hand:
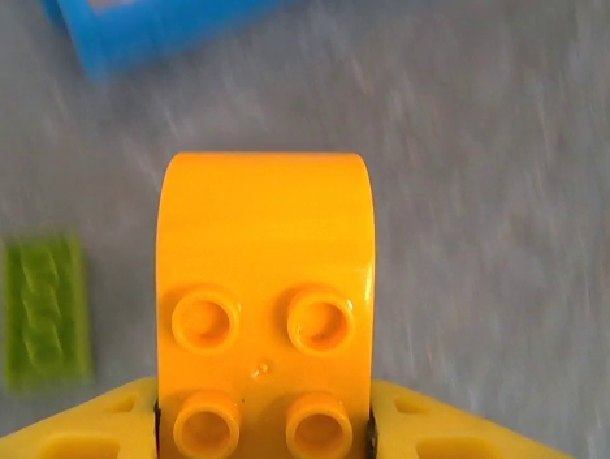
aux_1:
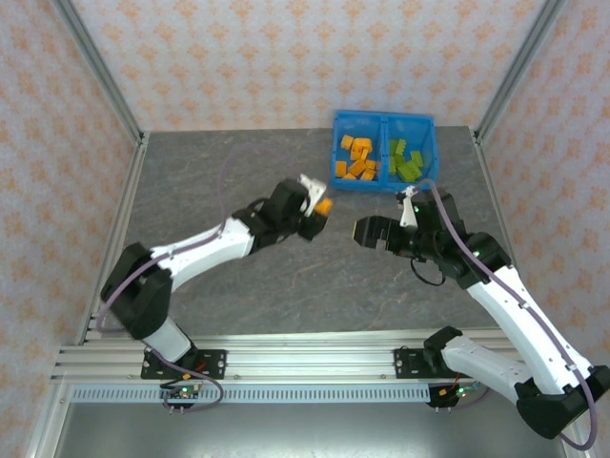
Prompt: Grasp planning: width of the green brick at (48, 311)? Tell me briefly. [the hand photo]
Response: 3.5 centimetres wide.

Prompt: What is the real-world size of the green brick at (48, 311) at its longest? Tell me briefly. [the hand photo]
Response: About 7.0 centimetres, I think.

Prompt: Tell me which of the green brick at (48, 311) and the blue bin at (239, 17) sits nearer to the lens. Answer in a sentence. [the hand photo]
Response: It's the green brick.

